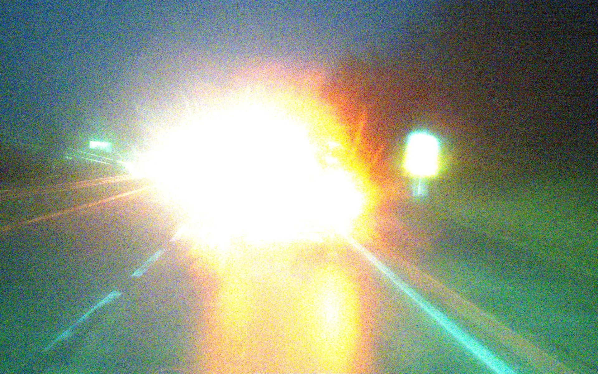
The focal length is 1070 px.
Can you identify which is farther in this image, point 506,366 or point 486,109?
point 486,109

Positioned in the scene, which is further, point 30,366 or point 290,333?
point 290,333

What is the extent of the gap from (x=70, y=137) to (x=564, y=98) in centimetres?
1623

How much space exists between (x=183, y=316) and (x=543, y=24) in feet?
91.5

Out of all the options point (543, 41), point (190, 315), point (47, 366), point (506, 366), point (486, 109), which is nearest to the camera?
point (47, 366)

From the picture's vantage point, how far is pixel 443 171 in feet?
131

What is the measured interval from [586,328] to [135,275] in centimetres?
675

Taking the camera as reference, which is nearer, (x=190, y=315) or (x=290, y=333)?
(x=290, y=333)

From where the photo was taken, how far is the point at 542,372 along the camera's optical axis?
25.5 ft

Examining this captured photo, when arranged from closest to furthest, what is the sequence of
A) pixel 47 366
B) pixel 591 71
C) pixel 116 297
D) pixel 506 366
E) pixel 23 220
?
pixel 47 366 → pixel 506 366 → pixel 116 297 → pixel 23 220 → pixel 591 71

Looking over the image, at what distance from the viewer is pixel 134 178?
54210 mm

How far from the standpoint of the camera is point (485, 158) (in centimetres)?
4011

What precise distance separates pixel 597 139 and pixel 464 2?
10776 millimetres

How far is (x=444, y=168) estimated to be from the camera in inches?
1574

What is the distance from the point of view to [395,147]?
40.1 meters

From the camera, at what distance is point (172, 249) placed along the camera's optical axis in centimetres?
1788

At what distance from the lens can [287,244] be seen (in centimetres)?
1643

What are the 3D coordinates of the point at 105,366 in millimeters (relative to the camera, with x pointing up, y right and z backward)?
(-1330, -1399, -7776)

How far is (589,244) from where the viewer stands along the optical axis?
19.0 metres

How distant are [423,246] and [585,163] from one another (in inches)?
478

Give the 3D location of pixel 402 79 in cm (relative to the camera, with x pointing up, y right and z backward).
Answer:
(387, 396, -3995)

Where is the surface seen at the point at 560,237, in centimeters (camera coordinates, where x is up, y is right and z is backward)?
(-104, 509, -2059)

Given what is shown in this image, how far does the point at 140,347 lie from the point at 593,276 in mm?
7503
